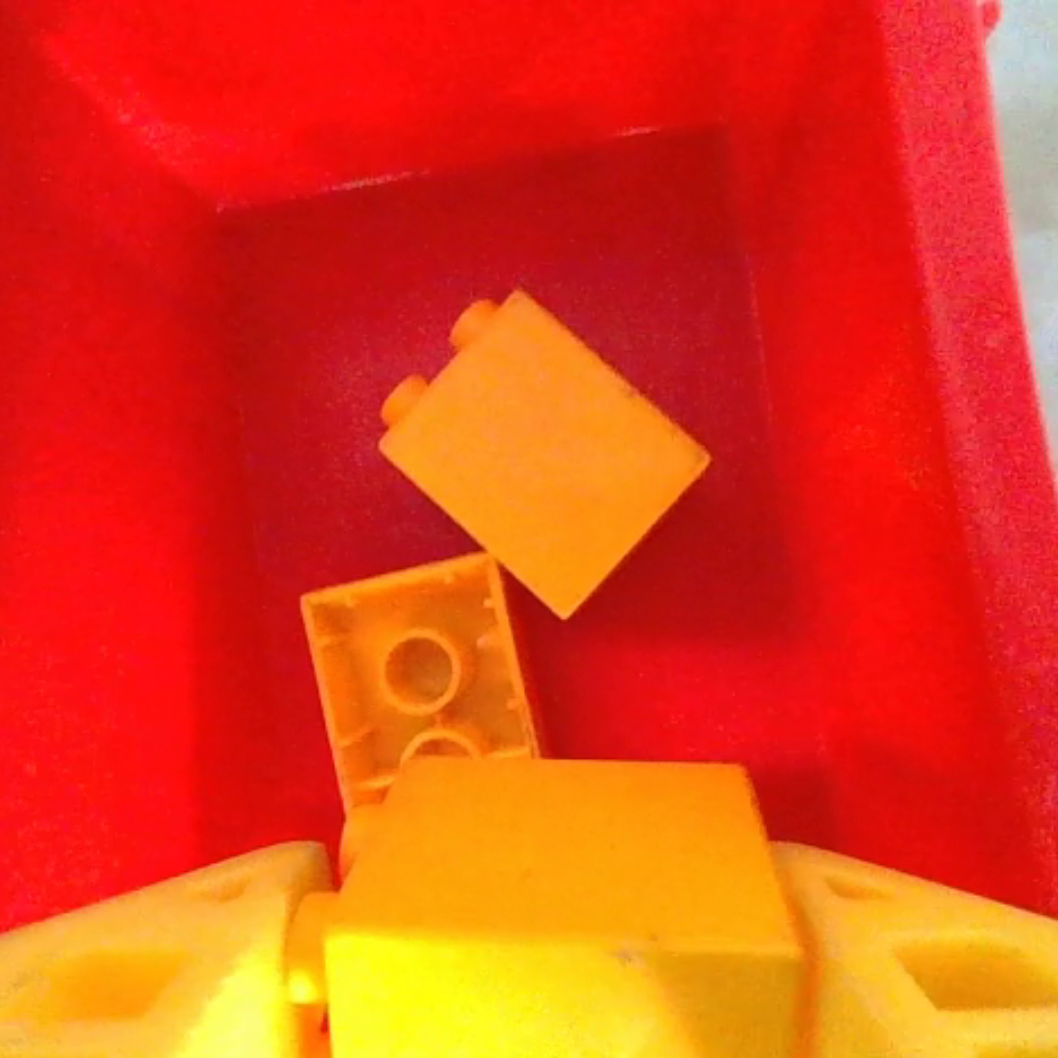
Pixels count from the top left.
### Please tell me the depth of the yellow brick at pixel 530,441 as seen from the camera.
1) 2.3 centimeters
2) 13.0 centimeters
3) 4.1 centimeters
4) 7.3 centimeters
2

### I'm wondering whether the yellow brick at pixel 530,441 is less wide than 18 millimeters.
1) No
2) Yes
1

